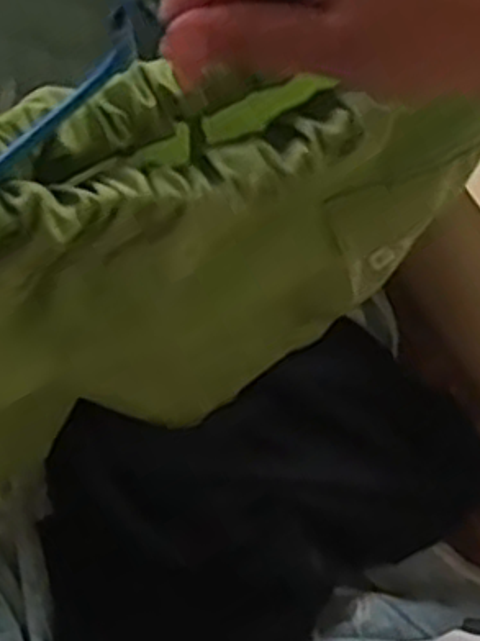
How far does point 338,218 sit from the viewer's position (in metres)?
0.537

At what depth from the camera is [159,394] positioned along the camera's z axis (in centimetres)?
64.4

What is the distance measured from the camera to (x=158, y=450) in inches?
30.93

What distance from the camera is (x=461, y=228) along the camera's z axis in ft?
2.623

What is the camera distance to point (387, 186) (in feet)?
1.701

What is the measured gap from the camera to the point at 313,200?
1.673 feet

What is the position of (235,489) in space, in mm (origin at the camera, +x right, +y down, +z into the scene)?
(-4, 138, 786)

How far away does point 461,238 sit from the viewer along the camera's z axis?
810 millimetres

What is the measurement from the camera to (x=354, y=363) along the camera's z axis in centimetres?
84.6

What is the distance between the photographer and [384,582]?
33.20 inches

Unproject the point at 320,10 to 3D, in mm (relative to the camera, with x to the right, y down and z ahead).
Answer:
(23, -87, 289)

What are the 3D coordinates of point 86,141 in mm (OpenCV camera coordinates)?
(-52, -59, 333)
